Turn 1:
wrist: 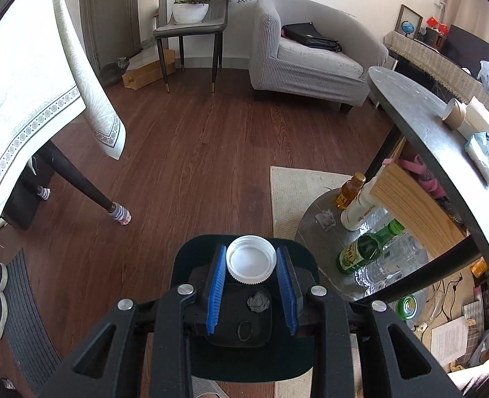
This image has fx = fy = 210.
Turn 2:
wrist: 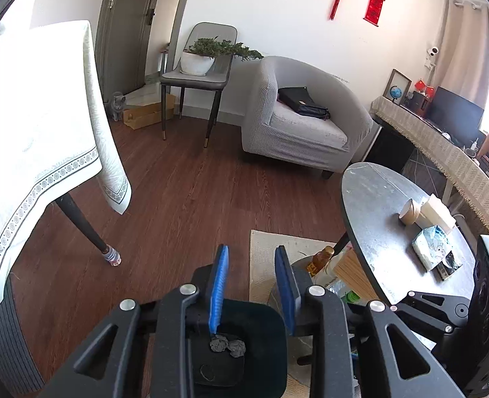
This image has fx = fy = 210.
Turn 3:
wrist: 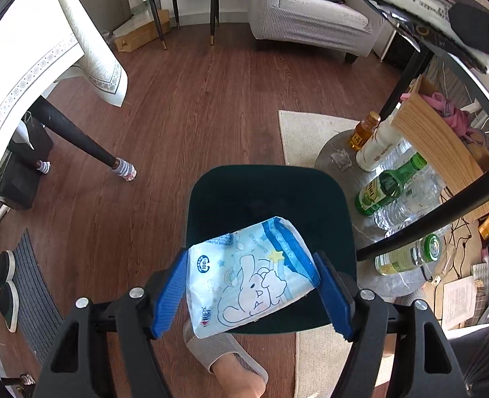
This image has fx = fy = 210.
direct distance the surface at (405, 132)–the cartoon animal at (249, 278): 32 cm.
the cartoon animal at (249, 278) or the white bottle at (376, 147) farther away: The white bottle.
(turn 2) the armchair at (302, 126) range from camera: 102 cm.
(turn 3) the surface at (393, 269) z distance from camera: 31 cm.
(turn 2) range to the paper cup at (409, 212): 25 cm.
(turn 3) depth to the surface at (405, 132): 24 cm.
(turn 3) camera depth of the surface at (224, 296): 10 cm.
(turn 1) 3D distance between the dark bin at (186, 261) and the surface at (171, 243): 32 cm.
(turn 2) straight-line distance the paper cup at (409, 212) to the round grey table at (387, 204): 5 cm.
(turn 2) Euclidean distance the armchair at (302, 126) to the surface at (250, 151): 32 cm.
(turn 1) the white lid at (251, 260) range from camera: 12 cm.
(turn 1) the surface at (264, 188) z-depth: 73 cm.
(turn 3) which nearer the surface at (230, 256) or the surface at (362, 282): The surface at (230, 256).
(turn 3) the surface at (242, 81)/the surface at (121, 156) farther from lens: The surface at (242, 81).
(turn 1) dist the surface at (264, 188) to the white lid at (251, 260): 62 cm.
